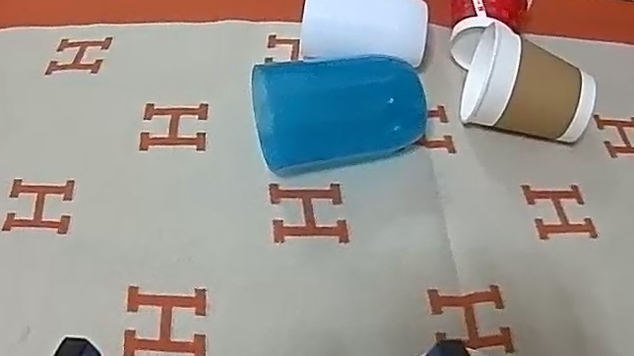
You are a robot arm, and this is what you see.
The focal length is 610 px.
Question: If you removed whichever of the blue plastic cup at (349, 110) or the brown paper cup at (519, 89) is further left in the image, which would remain?
Answer: the brown paper cup

Question: If you sort the blue plastic cup at (349, 110) and the brown paper cup at (519, 89) by negative x ascending, which is at index 0, the blue plastic cup at (349, 110) or the brown paper cup at (519, 89)?
Answer: the brown paper cup

